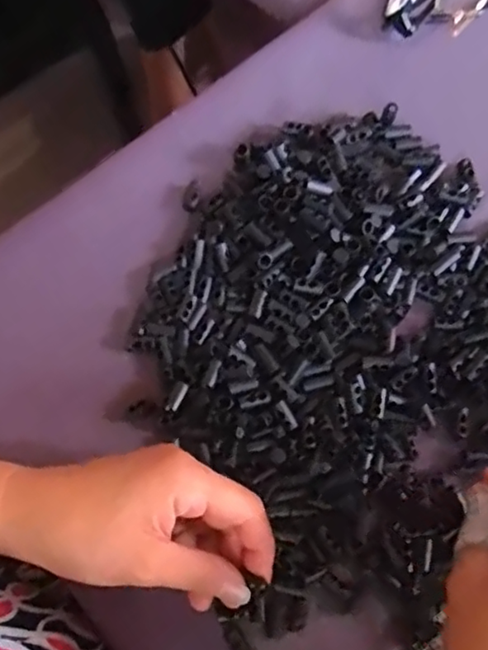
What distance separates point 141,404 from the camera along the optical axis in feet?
1.16

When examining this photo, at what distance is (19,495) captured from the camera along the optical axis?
0.882ft

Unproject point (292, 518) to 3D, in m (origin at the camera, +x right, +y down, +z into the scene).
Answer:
(0.027, 0.110, 0.329)

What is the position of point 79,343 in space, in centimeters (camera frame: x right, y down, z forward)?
(-10.1, 1.3, 36.6)

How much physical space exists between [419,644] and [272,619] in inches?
3.20

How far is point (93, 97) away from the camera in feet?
2.98

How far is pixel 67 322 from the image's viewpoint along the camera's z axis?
14.48 inches

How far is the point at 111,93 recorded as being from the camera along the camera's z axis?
920mm

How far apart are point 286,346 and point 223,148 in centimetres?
14.9

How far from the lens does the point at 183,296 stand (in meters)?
0.38

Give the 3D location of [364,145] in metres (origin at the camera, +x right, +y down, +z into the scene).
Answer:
(0.077, -0.113, 0.417)

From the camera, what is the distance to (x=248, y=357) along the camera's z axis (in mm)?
355

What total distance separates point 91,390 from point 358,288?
173 mm

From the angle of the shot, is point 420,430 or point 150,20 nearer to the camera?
point 420,430

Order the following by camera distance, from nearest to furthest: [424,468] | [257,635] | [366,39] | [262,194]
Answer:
[257,635] < [424,468] < [262,194] < [366,39]

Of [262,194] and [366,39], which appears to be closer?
[262,194]

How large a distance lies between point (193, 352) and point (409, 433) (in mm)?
136

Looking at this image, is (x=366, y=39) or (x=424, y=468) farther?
(x=366, y=39)

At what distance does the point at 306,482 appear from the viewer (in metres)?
0.34

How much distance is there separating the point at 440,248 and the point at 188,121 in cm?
18.3

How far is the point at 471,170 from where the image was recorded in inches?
16.38

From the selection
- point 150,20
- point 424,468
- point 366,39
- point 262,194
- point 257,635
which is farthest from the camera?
point 150,20

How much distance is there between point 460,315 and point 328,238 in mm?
93
